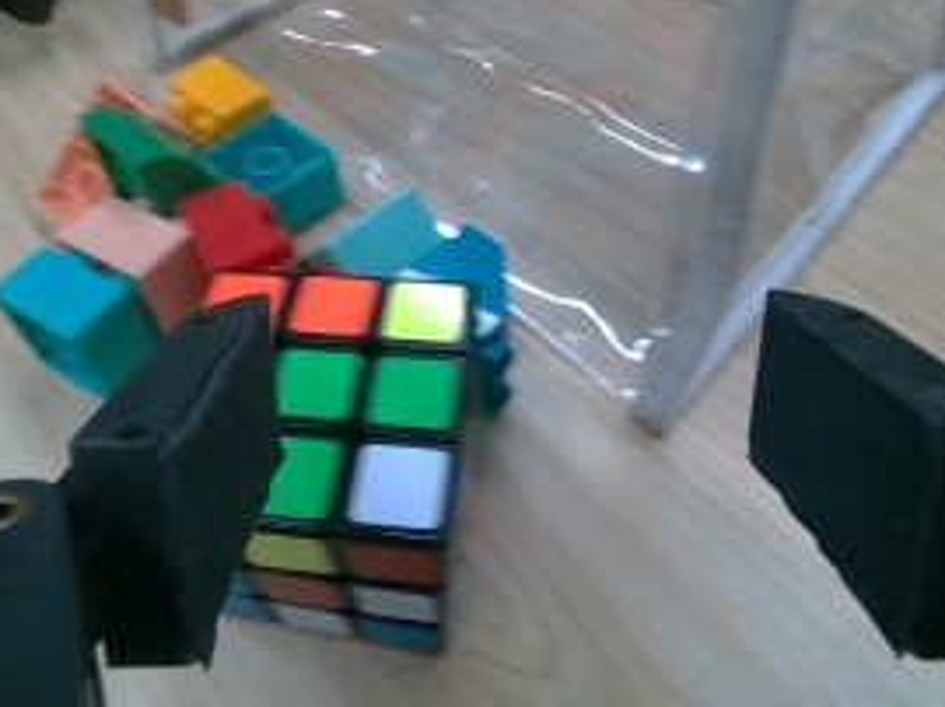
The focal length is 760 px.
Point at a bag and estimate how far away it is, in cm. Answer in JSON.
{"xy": [656, 61], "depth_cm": 30.1}
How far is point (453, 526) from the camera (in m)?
0.130
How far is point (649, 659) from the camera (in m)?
0.162
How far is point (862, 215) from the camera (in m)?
0.244
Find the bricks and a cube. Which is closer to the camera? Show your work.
Bricks: pixel (183, 190), depth ≈ 21.3 cm
Cube: pixel (358, 428), depth ≈ 13.7 cm
Compare the depths: 13.7 < 21.3
Closer to the camera: cube
